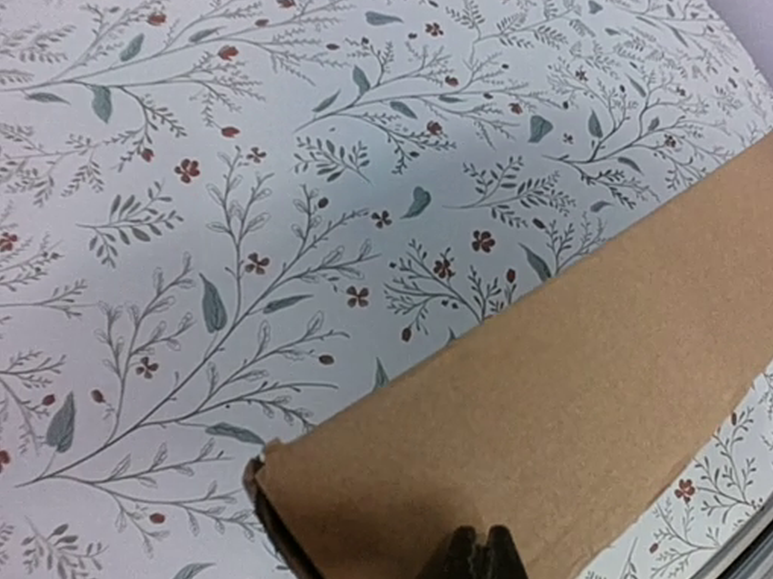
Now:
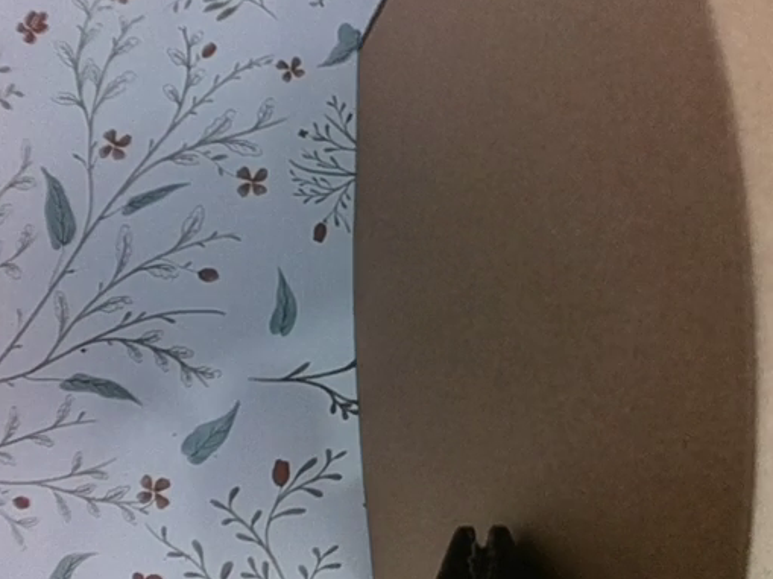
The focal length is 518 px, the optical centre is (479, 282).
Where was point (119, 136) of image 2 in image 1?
[260, 257]
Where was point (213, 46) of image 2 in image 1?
[326, 200]
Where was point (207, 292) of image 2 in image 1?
[325, 372]
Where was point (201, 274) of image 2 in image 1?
[321, 358]
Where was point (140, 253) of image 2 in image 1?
[276, 340]
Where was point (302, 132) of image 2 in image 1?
[392, 264]
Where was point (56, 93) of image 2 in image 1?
[210, 222]
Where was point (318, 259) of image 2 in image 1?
[405, 352]
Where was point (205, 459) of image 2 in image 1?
hidden
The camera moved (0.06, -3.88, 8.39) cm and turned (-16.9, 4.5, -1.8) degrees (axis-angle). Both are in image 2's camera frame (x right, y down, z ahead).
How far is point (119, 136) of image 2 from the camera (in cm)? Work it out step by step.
Match in image 1: (260, 257)
Lens distortion: too large to triangulate
Depth ≈ 17.2 cm
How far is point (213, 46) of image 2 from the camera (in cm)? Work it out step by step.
Match in image 1: (326, 200)
Lens distortion: too large to triangulate
Depth ≈ 19.1 cm
